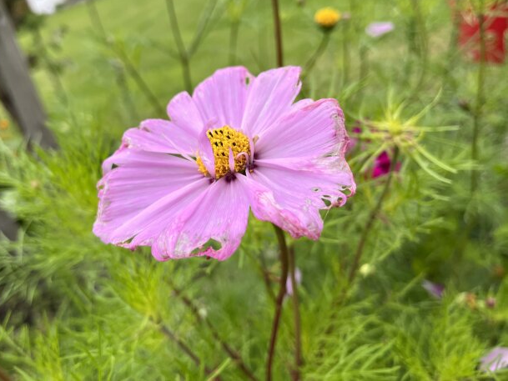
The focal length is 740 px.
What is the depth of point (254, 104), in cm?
21.3
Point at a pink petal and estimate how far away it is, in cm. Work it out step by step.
Pixel: (141, 190)
Endpoints: (93, 229), (193, 161)
Size in pixels = sqrt((193 - 93)^2 + (229 - 161)^2) = 121 px
Real size: about 3.4 cm
Distance = focal length * real size / size in pixels = 740 * 3.4 / 121 = 20.8 cm
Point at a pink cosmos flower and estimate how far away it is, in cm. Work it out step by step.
Pixel: (226, 167)
Endpoints: (98, 212), (344, 127)
Size in pixels = sqrt((344 - 98)^2 + (212 - 127)^2) = 260 px
Real size: about 7.1 cm
Distance = focal length * real size / size in pixels = 740 * 7.1 / 260 = 20.2 cm
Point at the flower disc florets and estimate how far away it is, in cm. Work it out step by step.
Pixel: (227, 151)
Endpoints: (216, 178), (236, 130)
Size in pixels = sqrt((236 - 216)^2 + (178 - 130)^2) = 52 px
Real size: about 1.5 cm
Distance = focal length * real size / size in pixels = 740 * 1.5 / 52 = 21.3 cm
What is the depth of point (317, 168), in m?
0.19
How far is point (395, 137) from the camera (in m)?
0.23
